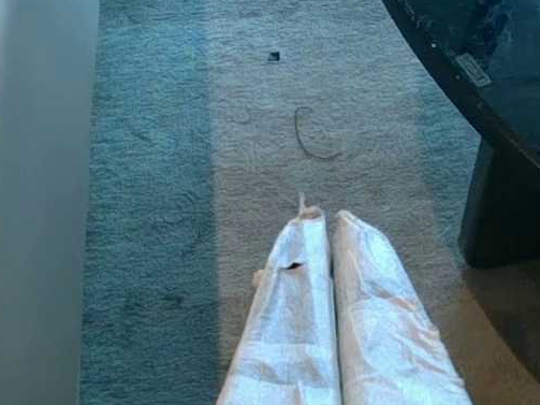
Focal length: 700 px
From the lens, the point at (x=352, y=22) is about 106.2 centimetres away.
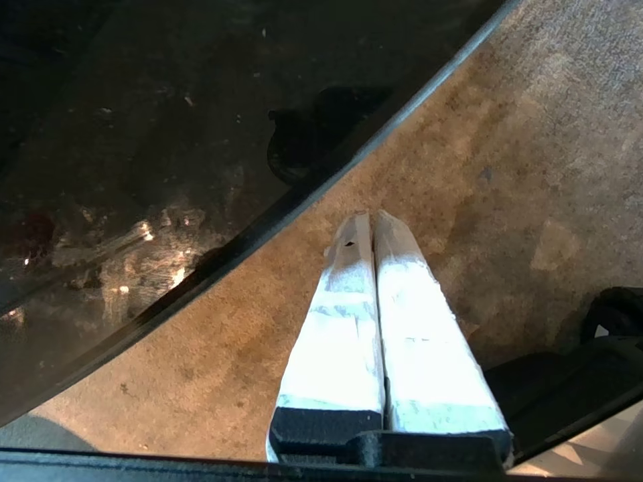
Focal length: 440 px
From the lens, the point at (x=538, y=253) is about 52.5 centimetres away.
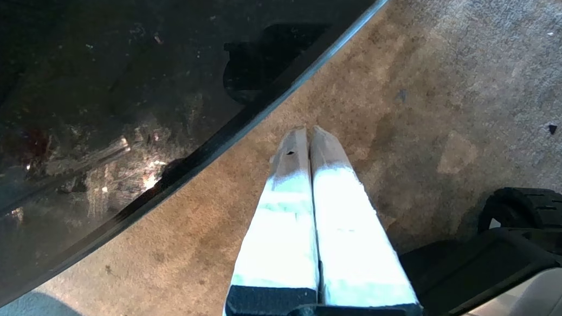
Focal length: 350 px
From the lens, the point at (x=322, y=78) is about 50.8 centimetres away.
